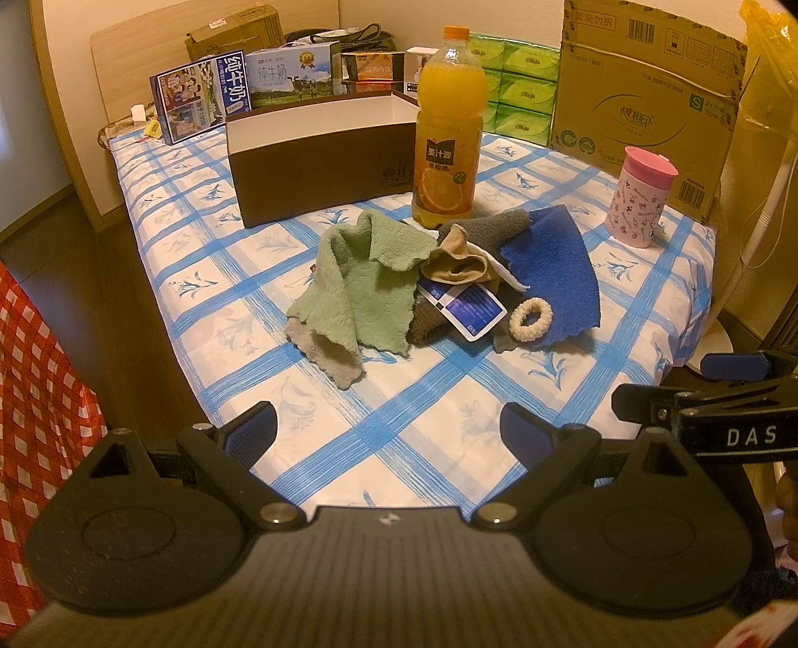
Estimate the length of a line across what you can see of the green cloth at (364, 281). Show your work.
True span ≈ 10.1 cm
Endpoints: (316, 260), (413, 303)
Span in pixels = √((413 - 316)² + (303 - 260)²) = 106 px
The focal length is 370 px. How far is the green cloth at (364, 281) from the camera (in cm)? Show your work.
Depth = focal length · true span / span in pixels = 370 · 10.1 / 106 = 35.3 cm
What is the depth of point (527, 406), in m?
0.305
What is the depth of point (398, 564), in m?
0.046
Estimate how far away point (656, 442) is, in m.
0.072
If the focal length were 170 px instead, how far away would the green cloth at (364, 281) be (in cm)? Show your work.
Depth = focal length · true span / span in pixels = 170 · 10.1 / 106 = 16.2 cm
